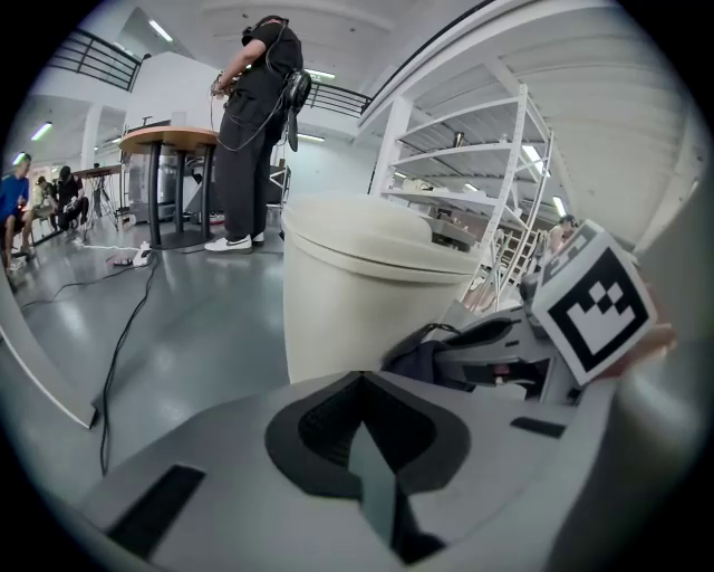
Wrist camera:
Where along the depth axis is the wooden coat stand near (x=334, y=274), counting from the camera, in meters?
No wooden coat stand in view
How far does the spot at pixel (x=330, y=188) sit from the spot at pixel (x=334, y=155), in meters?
1.069 metres
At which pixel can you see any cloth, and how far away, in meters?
(x=430, y=361), 0.164 metres
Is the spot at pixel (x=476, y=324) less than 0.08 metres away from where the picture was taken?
No
